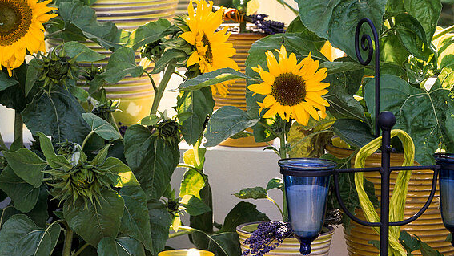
front-most of the yellow striped ceramic pot near x=129, y=20, the striped plant pot near x=417, y=227 = The striped plant pot.
the black metal candle stand near x=322, y=174 depth from viewpoint = 1.78 meters.
z offset point x=138, y=88 from point x=335, y=29 = 0.39 meters.
estimated depth of point x=65, y=131 = 2.02 meters.
